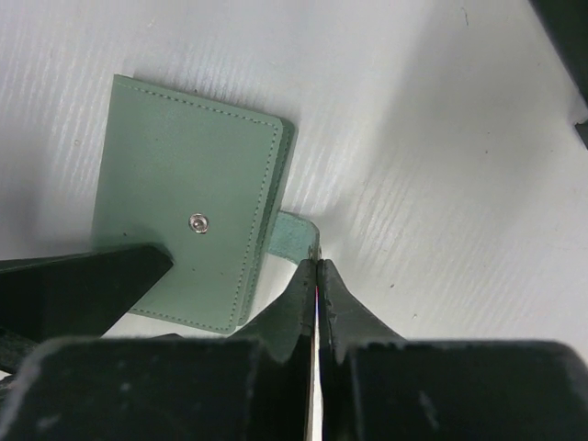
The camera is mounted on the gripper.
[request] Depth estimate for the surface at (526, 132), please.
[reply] 17.7 centimeters
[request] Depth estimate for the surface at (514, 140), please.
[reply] 17.8 centimeters
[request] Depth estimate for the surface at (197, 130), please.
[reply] 17.5 centimeters
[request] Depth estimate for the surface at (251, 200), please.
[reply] 18.2 centimeters
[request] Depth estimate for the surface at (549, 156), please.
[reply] 17.9 centimeters
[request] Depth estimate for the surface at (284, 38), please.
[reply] 17.3 centimeters
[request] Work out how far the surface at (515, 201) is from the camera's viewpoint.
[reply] 18.5 centimeters
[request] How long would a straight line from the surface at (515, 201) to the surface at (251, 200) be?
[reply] 12.6 centimeters
